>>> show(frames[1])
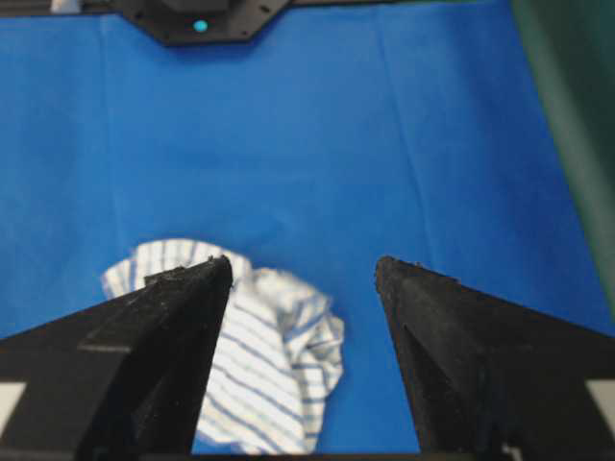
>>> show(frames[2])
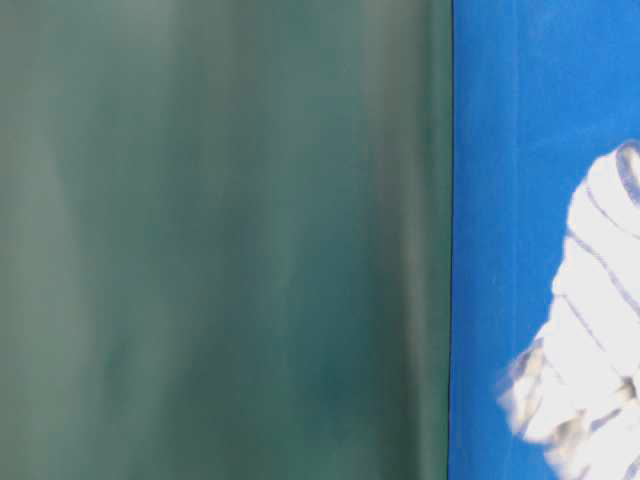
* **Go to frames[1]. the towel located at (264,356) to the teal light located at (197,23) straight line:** 33.2 cm
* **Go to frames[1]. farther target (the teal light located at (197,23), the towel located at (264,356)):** the teal light
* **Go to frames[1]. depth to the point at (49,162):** 54.8 cm
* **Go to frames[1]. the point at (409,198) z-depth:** 57.8 cm
